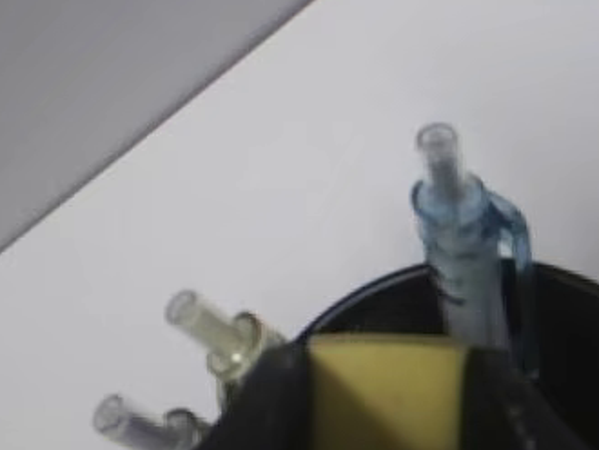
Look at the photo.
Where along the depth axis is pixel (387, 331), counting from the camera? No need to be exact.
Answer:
~15 centimetres
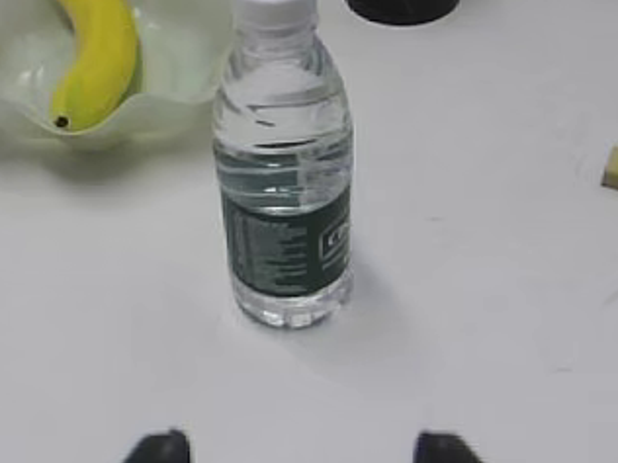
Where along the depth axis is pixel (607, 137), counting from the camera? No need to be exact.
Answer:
~54 centimetres
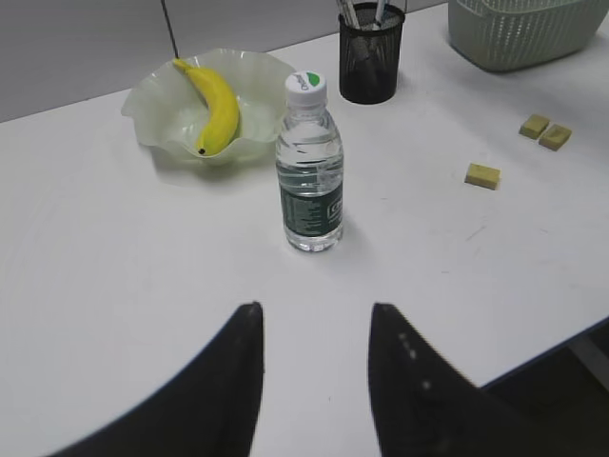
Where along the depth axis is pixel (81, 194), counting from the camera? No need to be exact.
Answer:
~53 centimetres
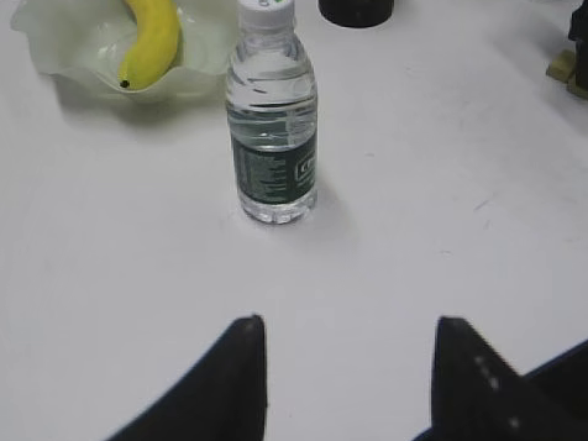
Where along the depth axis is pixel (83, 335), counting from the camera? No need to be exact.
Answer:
~39 centimetres
